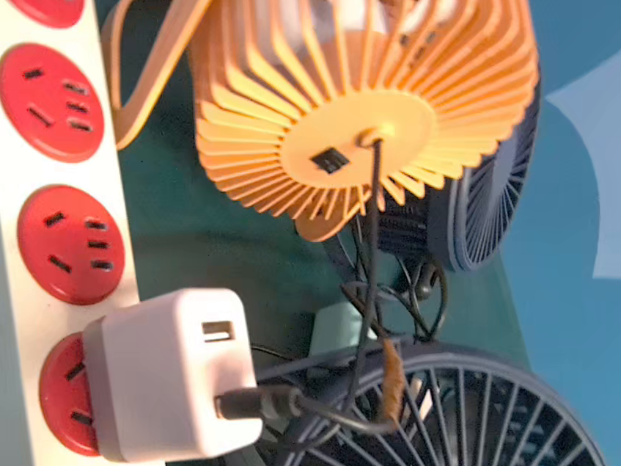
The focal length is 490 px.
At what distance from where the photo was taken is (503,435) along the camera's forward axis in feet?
0.540

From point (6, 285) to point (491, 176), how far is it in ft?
0.876

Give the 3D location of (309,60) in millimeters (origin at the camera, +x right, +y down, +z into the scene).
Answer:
(-2, -49, 163)

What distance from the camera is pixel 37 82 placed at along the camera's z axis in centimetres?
14.1

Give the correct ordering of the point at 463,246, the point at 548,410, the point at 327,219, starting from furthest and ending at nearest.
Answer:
1. the point at 463,246
2. the point at 327,219
3. the point at 548,410

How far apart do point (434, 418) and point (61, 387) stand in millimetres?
116

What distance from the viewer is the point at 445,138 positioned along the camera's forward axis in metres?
0.207

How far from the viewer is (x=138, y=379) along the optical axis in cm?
11.4

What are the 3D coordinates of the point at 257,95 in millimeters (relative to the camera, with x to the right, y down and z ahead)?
(-19, -41, 168)

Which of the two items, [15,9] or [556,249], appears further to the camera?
[556,249]

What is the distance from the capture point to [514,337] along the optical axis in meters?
0.588

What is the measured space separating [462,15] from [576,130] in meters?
0.518

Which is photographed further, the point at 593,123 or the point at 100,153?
the point at 593,123

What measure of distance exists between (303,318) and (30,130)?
0.174 meters

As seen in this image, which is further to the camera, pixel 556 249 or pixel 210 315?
pixel 556 249

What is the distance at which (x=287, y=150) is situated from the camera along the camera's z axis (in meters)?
0.194

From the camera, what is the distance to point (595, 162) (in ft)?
2.008

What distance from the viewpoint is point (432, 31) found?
0.164 m

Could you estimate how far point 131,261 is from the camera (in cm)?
15.5

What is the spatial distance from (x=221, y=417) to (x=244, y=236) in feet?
0.468

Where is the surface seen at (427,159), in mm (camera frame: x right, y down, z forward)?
(45, -26, 218)

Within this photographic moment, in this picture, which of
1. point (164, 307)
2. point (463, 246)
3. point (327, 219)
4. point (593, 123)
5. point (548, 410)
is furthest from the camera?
point (593, 123)

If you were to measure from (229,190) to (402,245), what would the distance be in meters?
0.143
